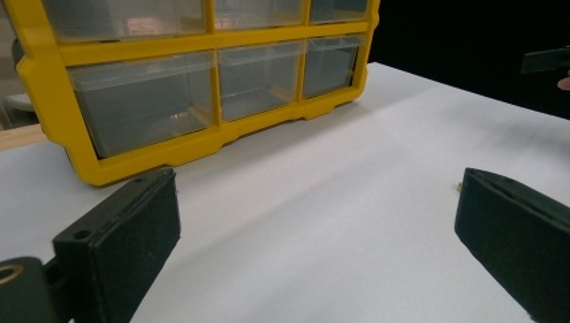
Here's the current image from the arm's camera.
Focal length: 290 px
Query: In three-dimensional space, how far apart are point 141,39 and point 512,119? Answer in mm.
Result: They're about 535 mm apart.
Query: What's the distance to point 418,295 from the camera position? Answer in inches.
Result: Looks like 7.7 in.
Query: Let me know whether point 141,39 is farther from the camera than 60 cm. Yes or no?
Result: no
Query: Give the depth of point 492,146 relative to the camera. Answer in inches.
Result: Close to 15.1 in.
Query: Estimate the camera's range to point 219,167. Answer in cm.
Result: Roughly 30.1 cm.
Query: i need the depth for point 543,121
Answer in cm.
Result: It's about 46.2 cm away.
